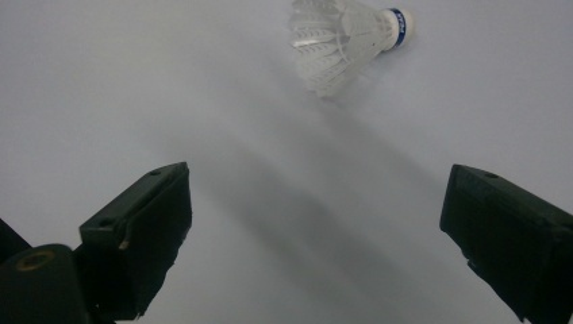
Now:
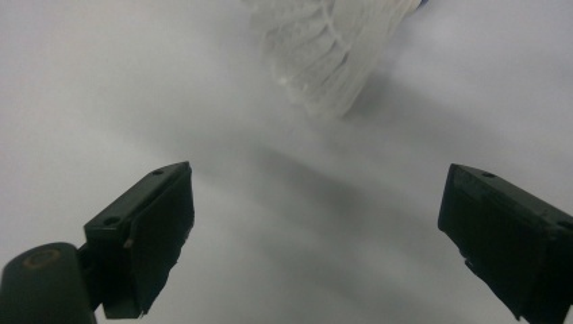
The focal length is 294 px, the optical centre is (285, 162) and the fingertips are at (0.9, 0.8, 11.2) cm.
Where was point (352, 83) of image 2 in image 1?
[344, 77]
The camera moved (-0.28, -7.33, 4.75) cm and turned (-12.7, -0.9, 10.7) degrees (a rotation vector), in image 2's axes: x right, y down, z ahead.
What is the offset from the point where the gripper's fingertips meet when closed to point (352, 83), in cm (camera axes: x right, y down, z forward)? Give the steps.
Match in image 1: (344, 77)
Lens distortion: small
With the camera's turn undone = (344, 77) rotated by (12.7, 0.9, -10.7) degrees = (330, -11)
Disparity in y = -11 − 83 = -94 px
Pixels from centre = -11 − 162 = -173 px
Depth = (focal length × move down − pixels from centre × move ahead) ÷ disparity = (294 × (-7.33) − (-173) × 4.75) ÷ (-94) = (-2155.02 − (-821.75)) ÷ (-94) = -1333.27 ÷ (-94) = 14.2 cm
Right of the camera = (x − centre x) × depth ÷ focal length = (352 − 285) × 14.2 ÷ 294 = 3.2 cm
Down from the camera = (y − centre y) × depth ÷ focal length = (83 − 162) × 14.2 ÷ 294 = -3.8 cm
From the fingertips = (right, down, depth) − fingertips = (3.2, -3.8, 14.2) − (0.9, 0.8, 11.2) = (2.3, -4.6, 3.0) cm
Between the fingers? no
